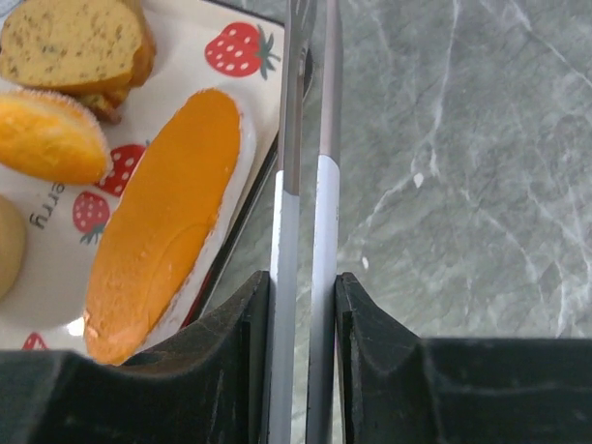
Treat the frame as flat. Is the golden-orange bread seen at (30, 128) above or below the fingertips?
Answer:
Above.
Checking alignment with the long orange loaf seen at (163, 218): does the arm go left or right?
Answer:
Left.
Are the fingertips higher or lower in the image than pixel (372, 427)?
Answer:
Higher.
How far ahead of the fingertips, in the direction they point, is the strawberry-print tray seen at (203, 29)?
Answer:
10.9 inches.
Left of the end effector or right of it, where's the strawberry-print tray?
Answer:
Left.
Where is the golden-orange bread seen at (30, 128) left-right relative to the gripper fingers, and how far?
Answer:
7.8 inches to the left.
